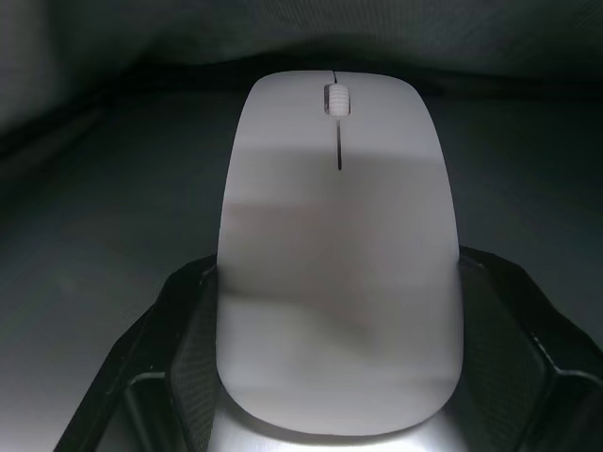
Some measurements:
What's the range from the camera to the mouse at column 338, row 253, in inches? Depth: 3.2 inches.
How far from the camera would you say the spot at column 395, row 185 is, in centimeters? It's roughly 8.8 centimeters from the lens.
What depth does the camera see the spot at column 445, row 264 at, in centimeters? That's 8.1 centimeters.
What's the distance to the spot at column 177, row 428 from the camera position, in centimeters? That's 6.1 centimeters.
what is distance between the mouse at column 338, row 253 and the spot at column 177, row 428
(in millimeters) Close to 45 millimeters.
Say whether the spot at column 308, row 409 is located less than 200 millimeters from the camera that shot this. Yes
